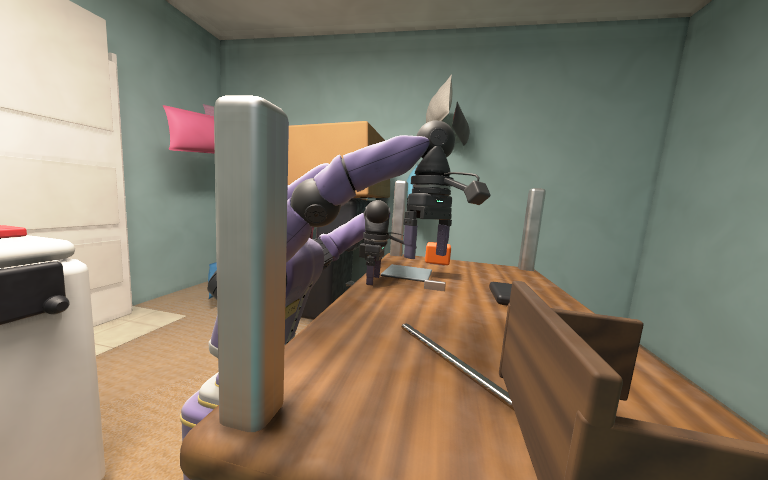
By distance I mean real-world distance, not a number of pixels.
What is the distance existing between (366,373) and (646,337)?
297.8 cm

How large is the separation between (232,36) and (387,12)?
1.712 metres

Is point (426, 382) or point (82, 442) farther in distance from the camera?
point (82, 442)

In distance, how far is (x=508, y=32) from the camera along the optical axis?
2449 millimetres

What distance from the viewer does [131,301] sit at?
229.0 cm

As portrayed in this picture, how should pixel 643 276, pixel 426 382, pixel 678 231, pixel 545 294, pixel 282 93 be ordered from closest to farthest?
pixel 426 382 → pixel 545 294 → pixel 678 231 → pixel 643 276 → pixel 282 93

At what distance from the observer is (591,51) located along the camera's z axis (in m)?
2.342

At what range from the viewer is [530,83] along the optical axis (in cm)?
246.3

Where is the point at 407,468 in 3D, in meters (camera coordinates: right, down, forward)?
(0.020, 0.195, 0.240)

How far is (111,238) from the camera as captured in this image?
6.754 ft

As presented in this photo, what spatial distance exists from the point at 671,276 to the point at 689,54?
1.709 m

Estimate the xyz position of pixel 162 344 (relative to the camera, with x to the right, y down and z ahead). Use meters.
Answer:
(-1.471, 0.694, 1.862)

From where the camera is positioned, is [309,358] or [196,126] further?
[196,126]

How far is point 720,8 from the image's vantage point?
1.931 metres

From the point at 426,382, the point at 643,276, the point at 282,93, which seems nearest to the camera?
the point at 426,382

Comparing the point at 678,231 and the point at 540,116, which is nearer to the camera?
the point at 678,231

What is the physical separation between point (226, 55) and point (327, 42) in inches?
45.78

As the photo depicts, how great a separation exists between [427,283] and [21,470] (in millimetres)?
1216

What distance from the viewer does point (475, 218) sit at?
2703mm

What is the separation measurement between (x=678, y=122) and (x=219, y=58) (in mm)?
4297

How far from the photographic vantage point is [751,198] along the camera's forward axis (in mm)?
1617

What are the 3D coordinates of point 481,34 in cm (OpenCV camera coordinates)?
(86.7, -182.8, 249.4)

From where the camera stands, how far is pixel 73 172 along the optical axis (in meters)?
1.801
